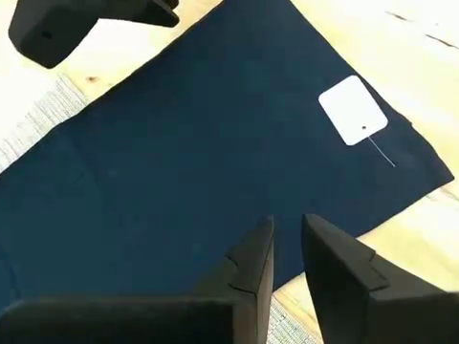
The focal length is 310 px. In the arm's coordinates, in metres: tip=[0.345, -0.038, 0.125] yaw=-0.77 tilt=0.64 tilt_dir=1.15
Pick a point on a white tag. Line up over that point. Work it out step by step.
White tag: at (353, 109)
Going straight down, the gripper lands at: (314, 239)
Gap right in the picture: about 0.034 m
Gap up in the picture: about 0.103 m
Picture right, in the arm's axes = (cos(yaw), sin(yaw)) = (cos(-0.77), sin(-0.77)) = (0.718, -0.696)
Picture up, in the arm's axes = (-sin(yaw), cos(yaw)) = (0.696, 0.718)
Move = gap right * picture right + gap up * picture up = 0.034 * (0.718, -0.696) + 0.103 * (0.696, 0.718) = (0.096, 0.050) m
Target = tip + move = (0.345, -0.038) + (0.096, 0.050) = (0.441, 0.012) m
Length of the move = sqrt(0.096^2 + 0.050^2) = 0.108 m
Lined up to begin with (within 0.02 m)? 0.108 >= 0.02, so no
